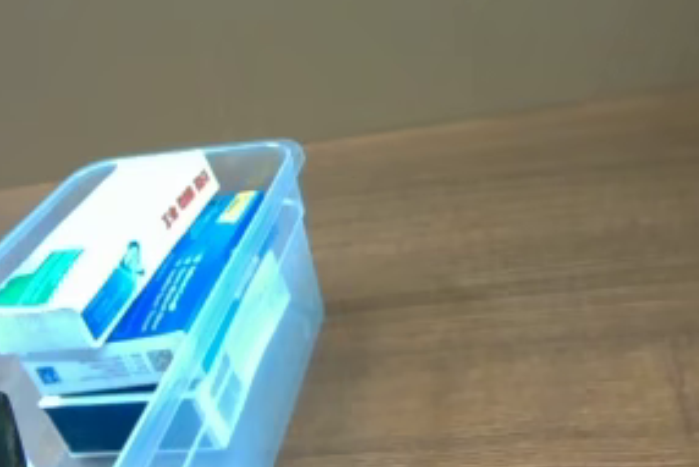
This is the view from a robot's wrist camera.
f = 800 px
Please estimate the real-world length of the box seen at (57, 304), taking its longest visible dimension. -> Roughly 4.9 inches.
